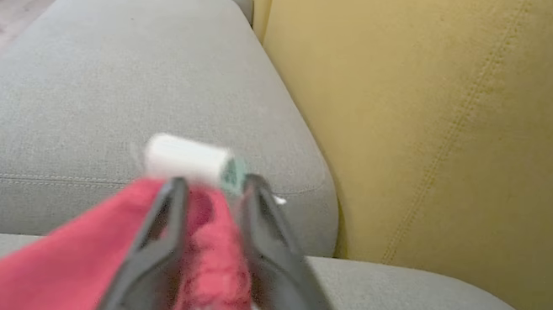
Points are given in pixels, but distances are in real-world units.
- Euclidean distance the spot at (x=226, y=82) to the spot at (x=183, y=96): 11 centimeters
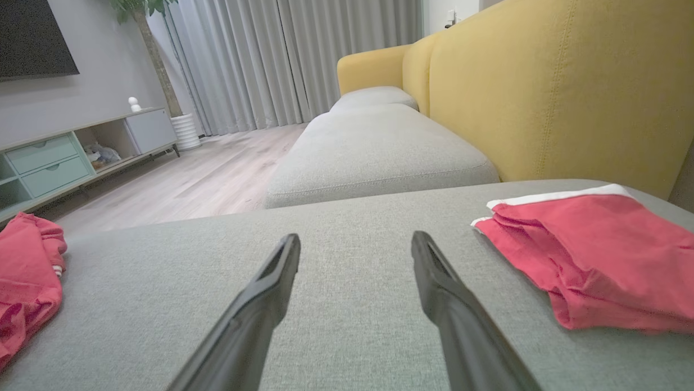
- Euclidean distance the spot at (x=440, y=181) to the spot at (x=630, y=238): 40 centimeters
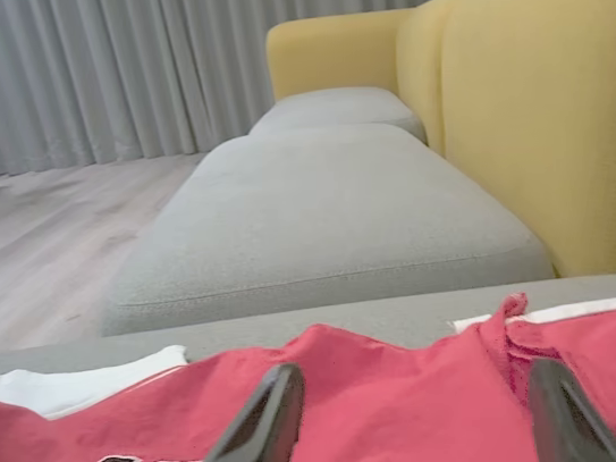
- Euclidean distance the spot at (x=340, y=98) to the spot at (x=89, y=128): 205 centimeters
